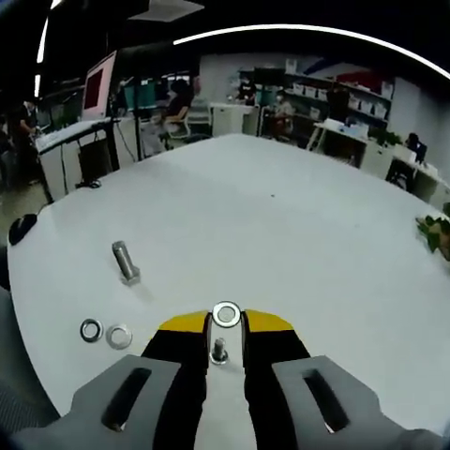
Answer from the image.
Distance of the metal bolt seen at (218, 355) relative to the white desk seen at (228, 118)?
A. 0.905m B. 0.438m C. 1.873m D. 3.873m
D. 3.873m
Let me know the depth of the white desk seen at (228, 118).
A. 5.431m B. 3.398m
B. 3.398m
